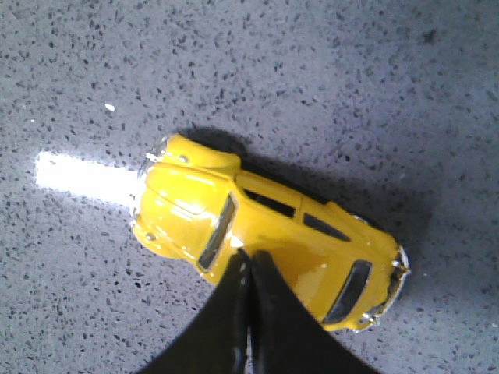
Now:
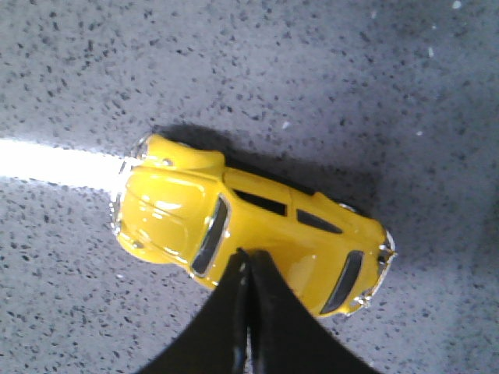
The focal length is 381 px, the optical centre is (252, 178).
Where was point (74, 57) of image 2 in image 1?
[207, 103]
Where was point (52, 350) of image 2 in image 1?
out of view
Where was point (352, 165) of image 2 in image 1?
[470, 222]
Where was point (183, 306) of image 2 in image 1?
hidden
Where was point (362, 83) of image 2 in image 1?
[486, 141]
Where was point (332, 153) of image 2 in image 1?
[450, 208]
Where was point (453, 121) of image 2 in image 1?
out of view
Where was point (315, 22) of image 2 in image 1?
[442, 79]
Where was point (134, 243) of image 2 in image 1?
moved
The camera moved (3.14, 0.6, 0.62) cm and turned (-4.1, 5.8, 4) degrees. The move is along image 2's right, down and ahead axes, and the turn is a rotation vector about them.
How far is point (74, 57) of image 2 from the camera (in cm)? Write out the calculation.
Same point in image 1: (207, 103)
Lens distortion: small
With the camera's turn undone = (207, 103) rotated by (4.1, -5.8, -4) degrees = (160, 77)
Disparity in x = 160 - 74 = 86 px
Pixels from centre = 160 - 252 = -92 px
Depth = (focal length * move right - pixels from centre * move ahead) / disparity = (381 * 3.14 - (-92) * 0.62) / 86 = (1196.34 - (-57.04)) / 86 = 1253.38 / 86 = 14.6 cm
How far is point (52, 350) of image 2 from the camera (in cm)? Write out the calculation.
Same point in image 1: out of view, so can't triangulate
Depth by eye ~ 17.5 cm
